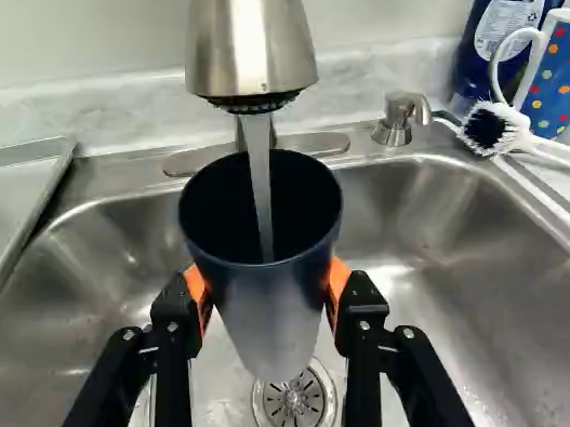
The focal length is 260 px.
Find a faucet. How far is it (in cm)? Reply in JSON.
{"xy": [392, 131], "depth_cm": 35.4}
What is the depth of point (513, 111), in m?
0.297
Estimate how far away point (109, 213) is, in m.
0.322
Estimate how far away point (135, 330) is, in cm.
12.2
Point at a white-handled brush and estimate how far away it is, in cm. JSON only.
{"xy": [495, 129], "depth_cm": 29.7}
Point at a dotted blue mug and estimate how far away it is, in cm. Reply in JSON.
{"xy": [535, 98], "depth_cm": 30.3}
